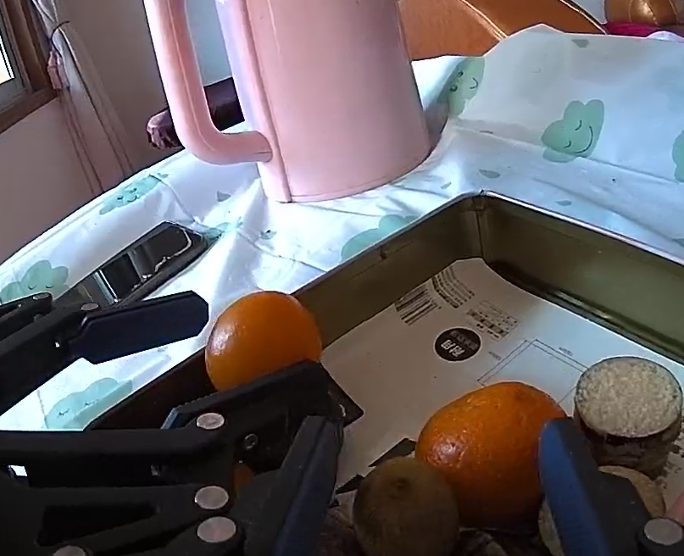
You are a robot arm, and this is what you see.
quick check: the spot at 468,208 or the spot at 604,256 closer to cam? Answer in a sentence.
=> In the comparison between the spot at 468,208 and the spot at 604,256, the closer to the camera is the spot at 604,256.
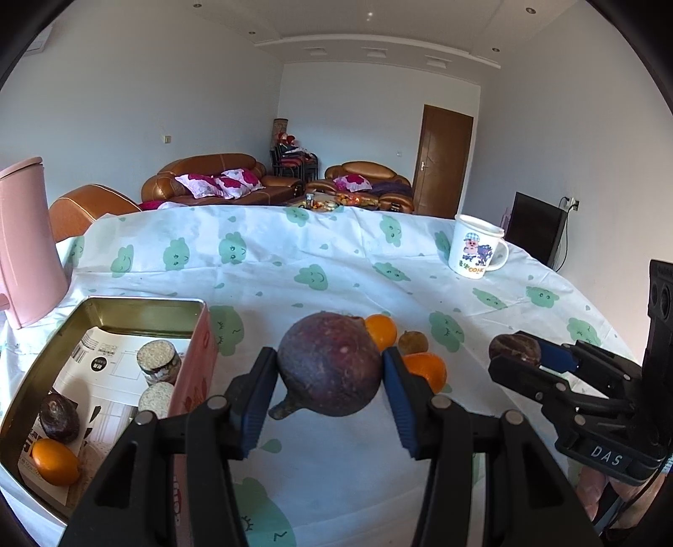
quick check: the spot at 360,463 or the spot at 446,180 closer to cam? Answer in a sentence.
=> In the comparison between the spot at 360,463 and the spot at 446,180, the closer to the camera is the spot at 360,463.
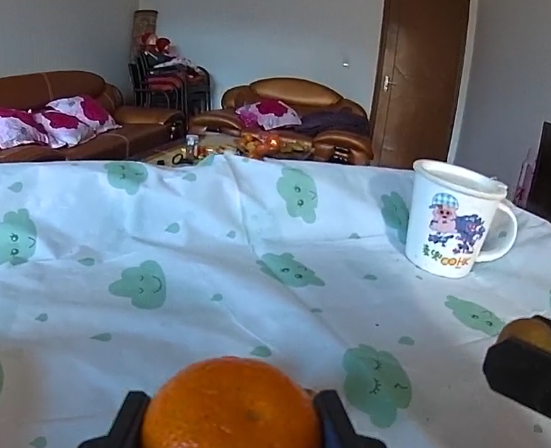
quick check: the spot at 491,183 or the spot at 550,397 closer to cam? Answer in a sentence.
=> In the comparison between the spot at 491,183 and the spot at 550,397, the closer to the camera is the spot at 550,397.
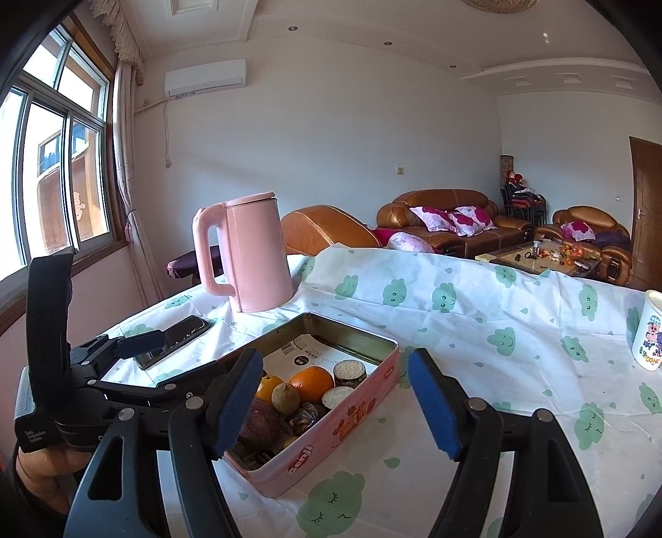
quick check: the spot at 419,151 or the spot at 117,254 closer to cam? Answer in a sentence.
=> In the comparison between the spot at 419,151 and the spot at 117,254, the closer to the camera is the spot at 117,254.
